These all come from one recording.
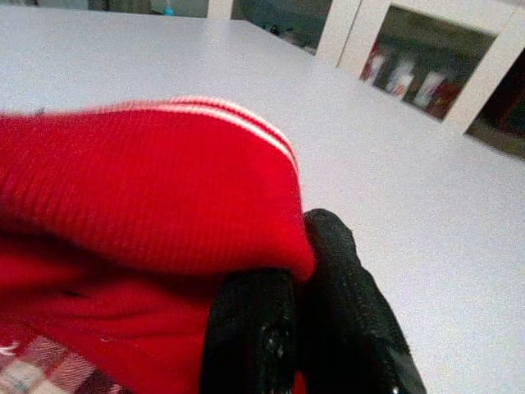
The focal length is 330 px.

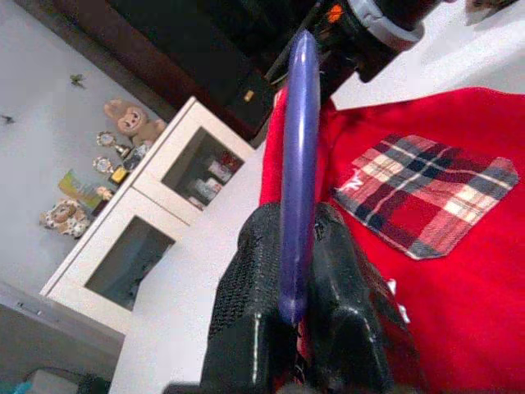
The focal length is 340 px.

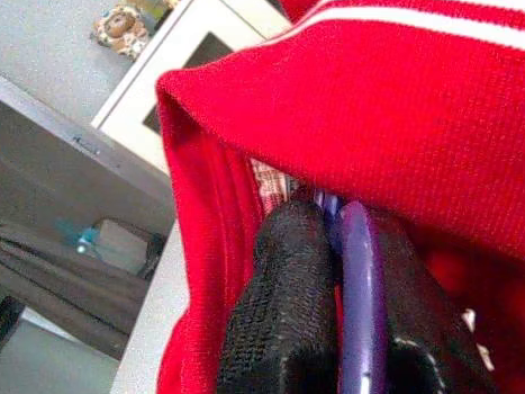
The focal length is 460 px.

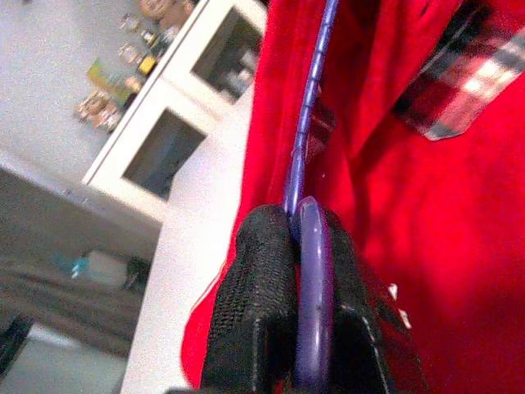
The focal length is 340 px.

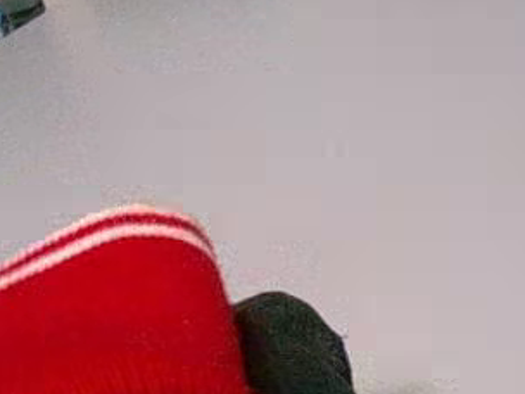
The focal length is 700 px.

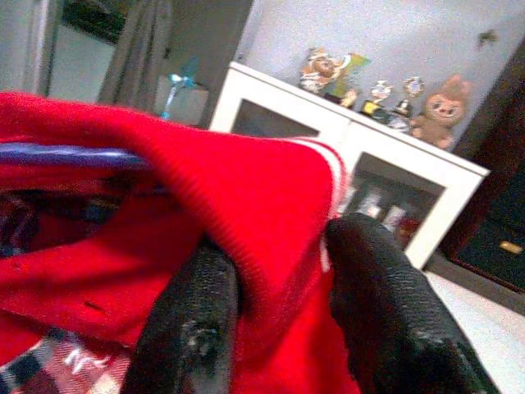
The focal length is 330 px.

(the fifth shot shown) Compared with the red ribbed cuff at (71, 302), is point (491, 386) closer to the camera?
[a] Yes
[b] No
[b] No

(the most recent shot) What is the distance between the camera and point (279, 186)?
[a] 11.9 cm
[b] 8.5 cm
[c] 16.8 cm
[b] 8.5 cm

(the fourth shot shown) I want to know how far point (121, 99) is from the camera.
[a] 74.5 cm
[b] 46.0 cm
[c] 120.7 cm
[c] 120.7 cm

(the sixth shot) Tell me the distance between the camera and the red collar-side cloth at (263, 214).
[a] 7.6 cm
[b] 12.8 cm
[a] 7.6 cm

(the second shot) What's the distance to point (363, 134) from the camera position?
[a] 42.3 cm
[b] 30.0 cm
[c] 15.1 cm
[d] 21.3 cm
[b] 30.0 cm

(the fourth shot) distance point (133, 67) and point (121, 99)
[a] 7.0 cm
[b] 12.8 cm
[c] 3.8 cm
[b] 12.8 cm

